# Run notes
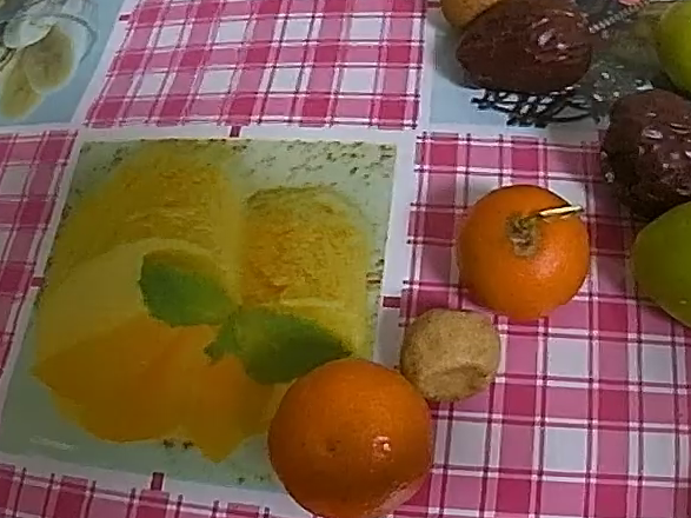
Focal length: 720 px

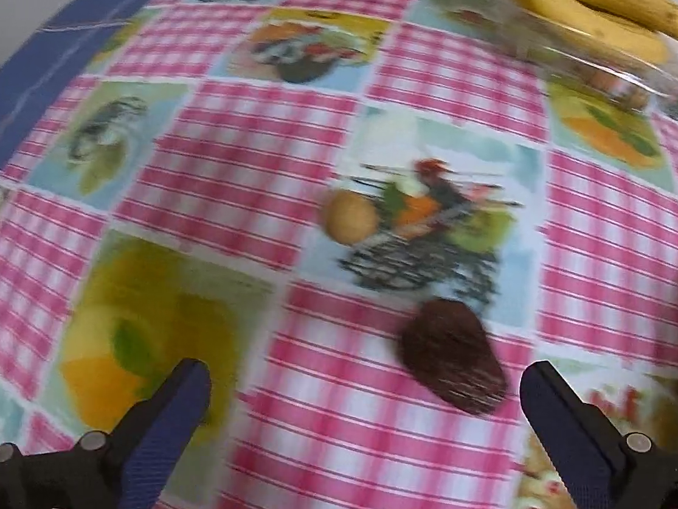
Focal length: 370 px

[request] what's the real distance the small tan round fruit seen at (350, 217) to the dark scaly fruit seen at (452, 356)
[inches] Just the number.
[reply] 3.0
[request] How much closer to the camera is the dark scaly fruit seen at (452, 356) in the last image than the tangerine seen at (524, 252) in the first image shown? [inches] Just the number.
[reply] 1.6
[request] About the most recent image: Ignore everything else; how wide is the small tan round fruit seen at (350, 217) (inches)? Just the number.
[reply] 1.1
